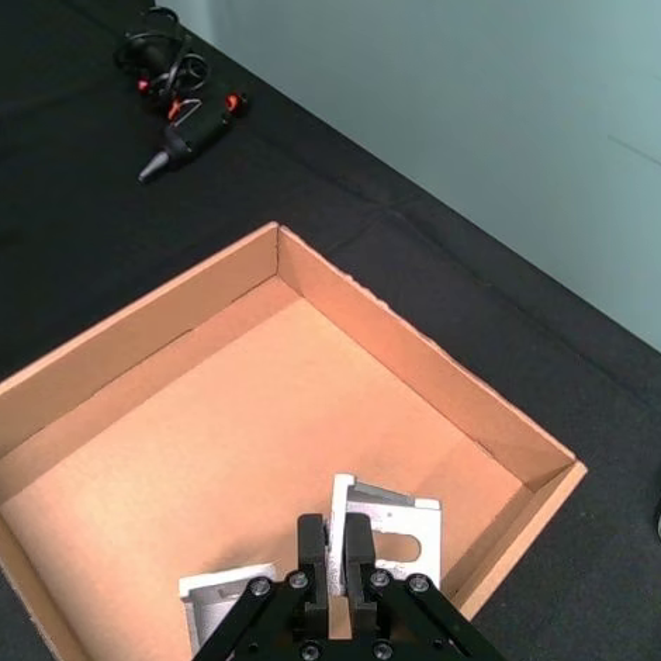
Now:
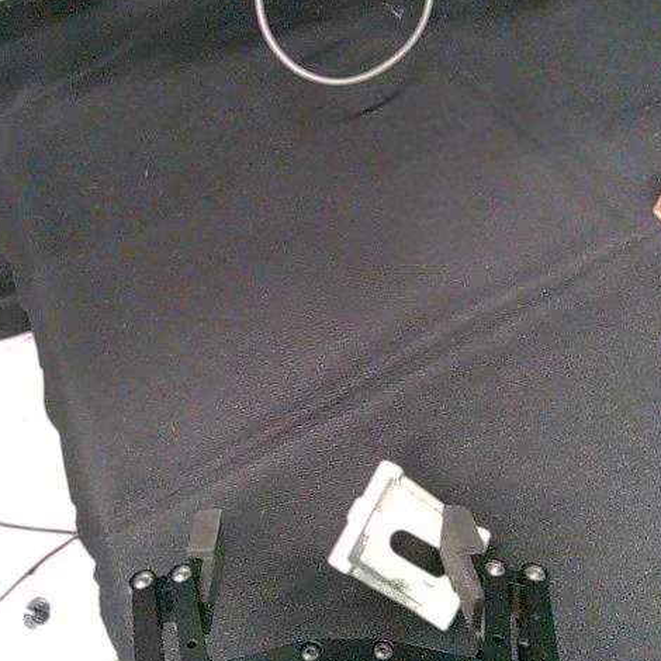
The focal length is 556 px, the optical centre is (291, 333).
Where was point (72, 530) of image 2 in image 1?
out of view
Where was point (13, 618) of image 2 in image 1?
out of view
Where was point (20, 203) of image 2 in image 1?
out of view
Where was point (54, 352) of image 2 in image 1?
out of view
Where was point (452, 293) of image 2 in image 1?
out of view
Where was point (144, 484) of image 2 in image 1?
out of view
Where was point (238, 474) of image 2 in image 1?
out of view
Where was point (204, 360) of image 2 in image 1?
out of view
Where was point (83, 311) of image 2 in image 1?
out of view
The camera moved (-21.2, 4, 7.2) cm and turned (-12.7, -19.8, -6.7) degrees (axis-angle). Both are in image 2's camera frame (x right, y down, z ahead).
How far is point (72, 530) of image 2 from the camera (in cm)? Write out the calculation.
Match in image 1: out of view, so can't triangulate
Estimated depth ≈ 94.1 cm
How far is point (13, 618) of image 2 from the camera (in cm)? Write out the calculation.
Match in image 1: out of view, so can't triangulate
Estimated depth ≈ 80.5 cm
